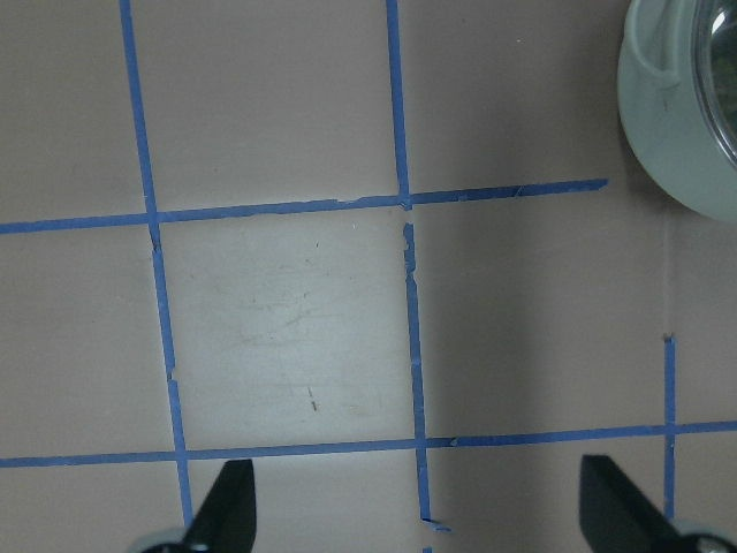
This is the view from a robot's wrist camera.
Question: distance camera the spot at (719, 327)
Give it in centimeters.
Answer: 50 cm.

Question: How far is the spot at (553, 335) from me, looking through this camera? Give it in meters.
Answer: 0.51 m.

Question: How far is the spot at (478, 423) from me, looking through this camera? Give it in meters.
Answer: 0.52 m.

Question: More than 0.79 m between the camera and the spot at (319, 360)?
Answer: No.

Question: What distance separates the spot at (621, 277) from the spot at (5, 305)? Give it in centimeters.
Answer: 59 cm.

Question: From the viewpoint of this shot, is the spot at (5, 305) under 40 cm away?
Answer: No.

